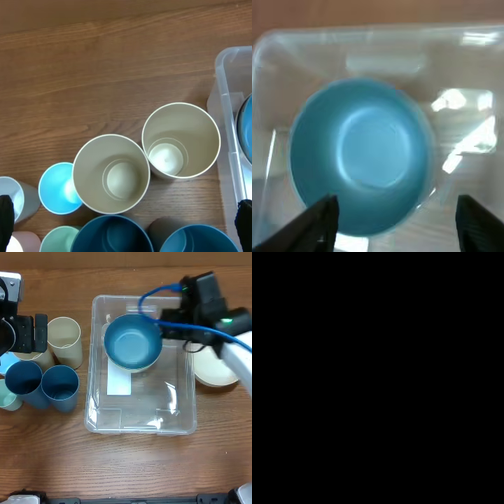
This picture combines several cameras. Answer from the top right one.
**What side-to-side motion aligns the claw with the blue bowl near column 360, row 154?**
4.3 cm to the left

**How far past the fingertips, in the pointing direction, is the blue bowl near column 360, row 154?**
18.1 cm

